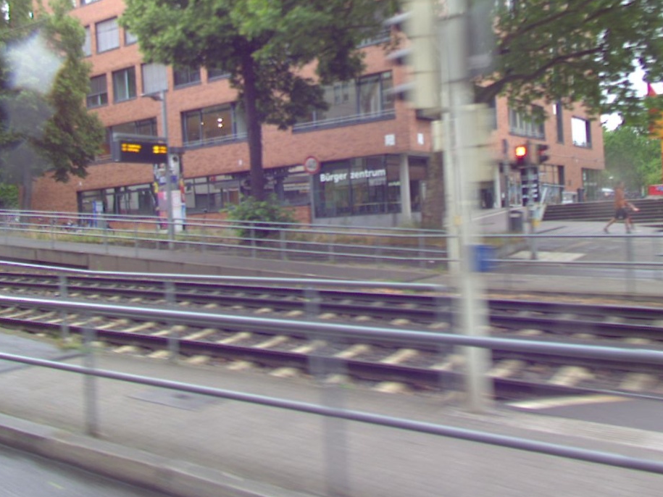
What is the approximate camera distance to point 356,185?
3985 cm

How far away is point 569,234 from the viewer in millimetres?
26625

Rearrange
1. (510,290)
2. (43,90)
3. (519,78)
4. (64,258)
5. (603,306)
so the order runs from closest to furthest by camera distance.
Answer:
(603,306), (510,290), (64,258), (519,78), (43,90)

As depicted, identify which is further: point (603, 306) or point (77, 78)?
point (77, 78)

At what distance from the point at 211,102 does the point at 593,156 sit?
33281mm

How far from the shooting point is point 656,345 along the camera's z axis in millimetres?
8370

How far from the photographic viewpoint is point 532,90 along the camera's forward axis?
25410 mm

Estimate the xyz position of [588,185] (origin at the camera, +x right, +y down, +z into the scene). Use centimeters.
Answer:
(2018, -485, 5742)

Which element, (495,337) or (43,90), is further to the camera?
(43,90)

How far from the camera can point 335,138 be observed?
3489 cm

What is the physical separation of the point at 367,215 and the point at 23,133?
16.2 meters

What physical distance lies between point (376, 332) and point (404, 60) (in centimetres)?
508

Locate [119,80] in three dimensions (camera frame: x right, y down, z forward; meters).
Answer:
(-13.40, -10.31, 44.87)

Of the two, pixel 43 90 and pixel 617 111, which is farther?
pixel 43 90

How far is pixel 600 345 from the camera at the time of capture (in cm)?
845

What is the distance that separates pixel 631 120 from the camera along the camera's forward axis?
22988mm

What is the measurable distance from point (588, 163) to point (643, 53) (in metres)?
39.7

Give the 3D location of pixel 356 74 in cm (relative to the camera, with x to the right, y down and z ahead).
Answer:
(82, -577, 2441)

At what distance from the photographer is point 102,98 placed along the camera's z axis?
46.9 metres

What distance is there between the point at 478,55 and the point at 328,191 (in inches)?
1278

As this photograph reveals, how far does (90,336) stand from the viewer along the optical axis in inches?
392

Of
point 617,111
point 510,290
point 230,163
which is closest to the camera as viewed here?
point 510,290

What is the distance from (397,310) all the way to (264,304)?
7.36ft
